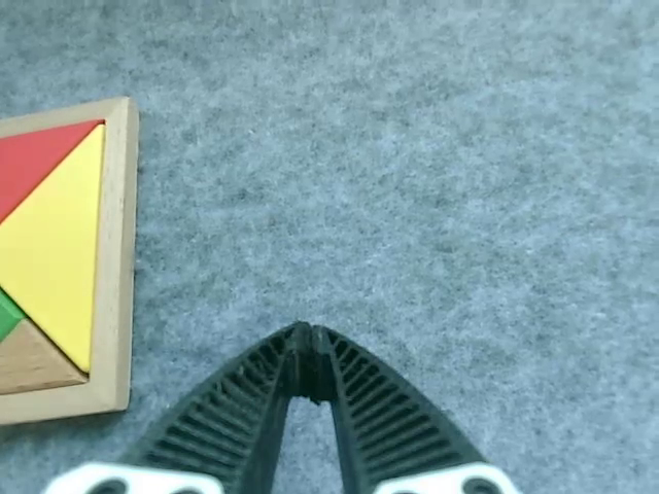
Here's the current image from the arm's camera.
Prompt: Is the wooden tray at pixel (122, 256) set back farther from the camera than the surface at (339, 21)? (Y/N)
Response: N

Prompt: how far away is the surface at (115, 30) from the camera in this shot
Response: 21.1 centimetres

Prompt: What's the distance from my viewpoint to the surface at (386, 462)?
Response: 8.2 centimetres

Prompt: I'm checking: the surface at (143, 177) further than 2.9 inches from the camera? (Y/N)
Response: Y

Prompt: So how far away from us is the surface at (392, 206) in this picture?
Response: 16.5 centimetres

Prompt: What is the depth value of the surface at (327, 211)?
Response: 16.8 centimetres

